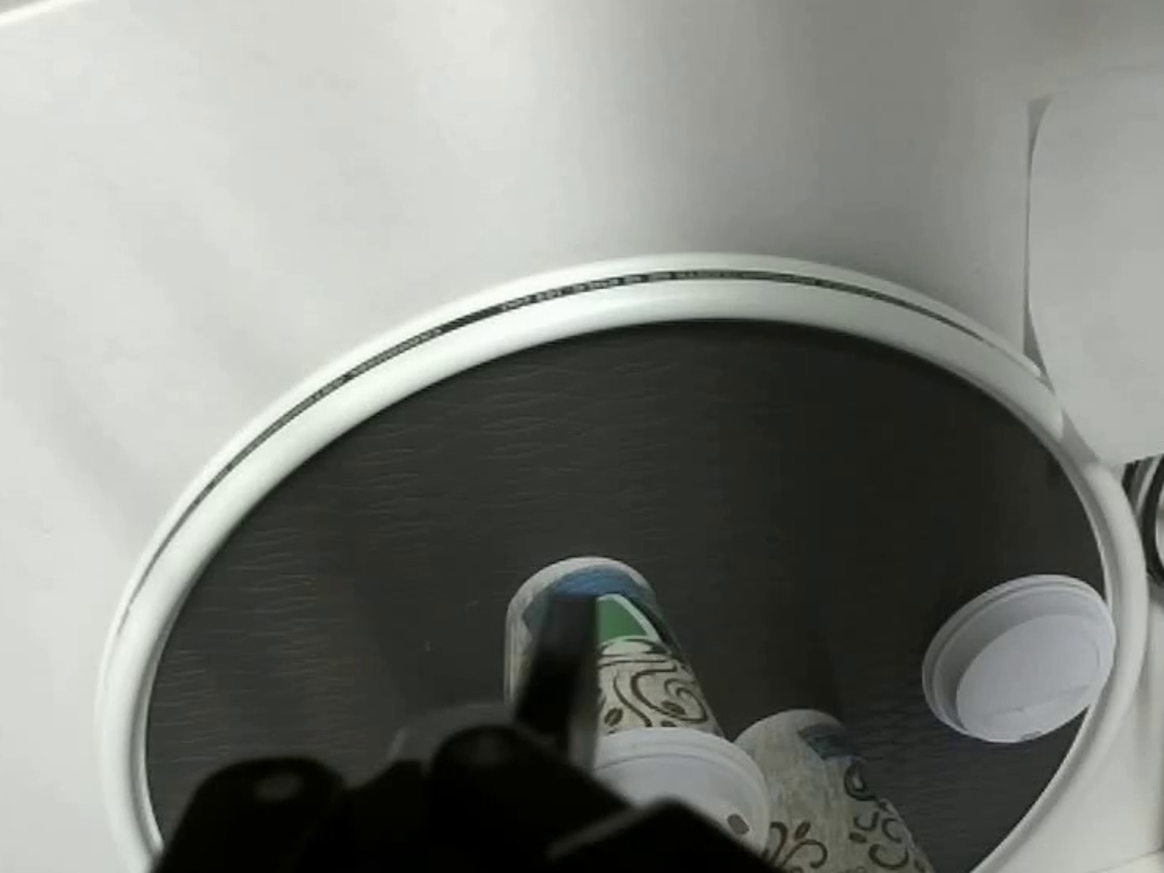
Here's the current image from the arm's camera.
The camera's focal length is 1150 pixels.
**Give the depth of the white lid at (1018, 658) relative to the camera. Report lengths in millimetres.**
Its depth is about 509 millimetres.

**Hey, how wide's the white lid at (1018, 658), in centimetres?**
About 8.8 centimetres.

